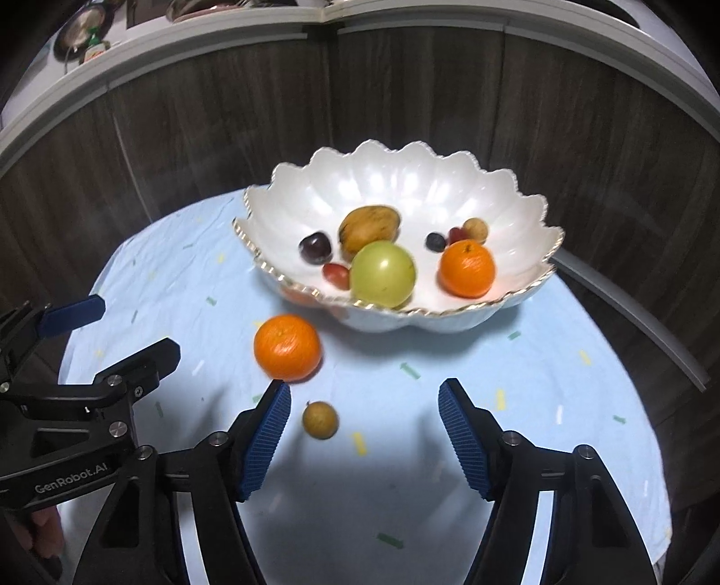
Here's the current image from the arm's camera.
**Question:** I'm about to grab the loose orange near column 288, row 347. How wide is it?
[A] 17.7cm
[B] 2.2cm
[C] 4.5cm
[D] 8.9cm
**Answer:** C

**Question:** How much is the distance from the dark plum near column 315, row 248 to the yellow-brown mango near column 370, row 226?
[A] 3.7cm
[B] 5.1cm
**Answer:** B

